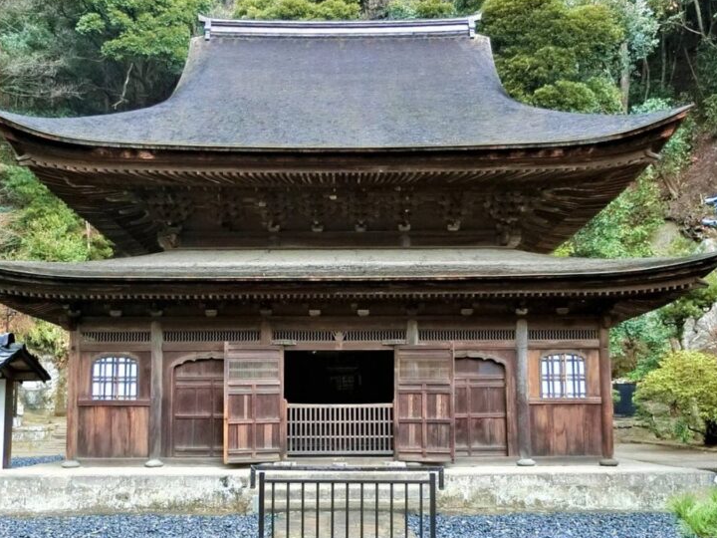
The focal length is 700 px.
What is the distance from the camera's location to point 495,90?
14487 millimetres

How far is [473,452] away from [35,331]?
16480mm

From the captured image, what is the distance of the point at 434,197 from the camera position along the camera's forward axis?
12.2 meters

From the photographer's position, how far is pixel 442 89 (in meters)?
14.8

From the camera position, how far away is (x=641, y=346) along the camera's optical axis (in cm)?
2320

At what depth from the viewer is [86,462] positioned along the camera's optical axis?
1116 centimetres

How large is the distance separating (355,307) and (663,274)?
4730 millimetres

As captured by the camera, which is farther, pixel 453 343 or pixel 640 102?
pixel 640 102

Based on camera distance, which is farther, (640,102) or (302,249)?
(640,102)

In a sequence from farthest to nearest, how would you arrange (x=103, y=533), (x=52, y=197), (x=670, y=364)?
(x=52, y=197) → (x=670, y=364) → (x=103, y=533)

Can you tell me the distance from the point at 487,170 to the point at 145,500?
727 centimetres

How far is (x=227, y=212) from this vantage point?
12295 millimetres

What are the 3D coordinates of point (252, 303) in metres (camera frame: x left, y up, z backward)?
(1.72, -0.56, -11.23)

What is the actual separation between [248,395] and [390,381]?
6.02 m

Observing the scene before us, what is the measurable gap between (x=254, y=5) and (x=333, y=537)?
89.4 ft

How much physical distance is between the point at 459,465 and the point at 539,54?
55.9 feet

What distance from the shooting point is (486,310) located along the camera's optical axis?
1150cm

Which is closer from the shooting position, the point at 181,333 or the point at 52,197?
the point at 181,333

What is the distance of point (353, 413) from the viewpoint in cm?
1190

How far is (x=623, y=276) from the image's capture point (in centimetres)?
1048

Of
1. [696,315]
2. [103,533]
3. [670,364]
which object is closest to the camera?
[103,533]

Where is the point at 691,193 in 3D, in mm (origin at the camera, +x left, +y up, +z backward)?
(-12915, 2914, -27215)

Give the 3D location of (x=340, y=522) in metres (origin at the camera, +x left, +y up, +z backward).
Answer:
(0.25, -3.41, -9.34)
